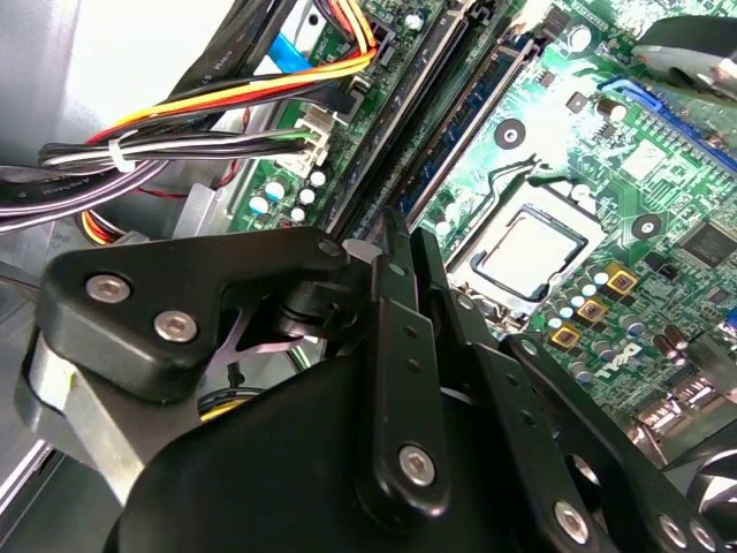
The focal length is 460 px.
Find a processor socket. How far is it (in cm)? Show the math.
Position in the image: (536, 236)
Endpoints: (484, 295), (570, 199)
Size in the image = sqrt((570 - 484)^2 + (295 - 199)^2) = 129 px
True size ≈ 5.5 cm
Distance from the camera = focal length * true size / size in the image = 460 * 5.5 / 129 = 19.6 cm
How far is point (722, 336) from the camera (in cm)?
22.0
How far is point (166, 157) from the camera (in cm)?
13.3
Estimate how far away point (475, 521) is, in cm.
6.9
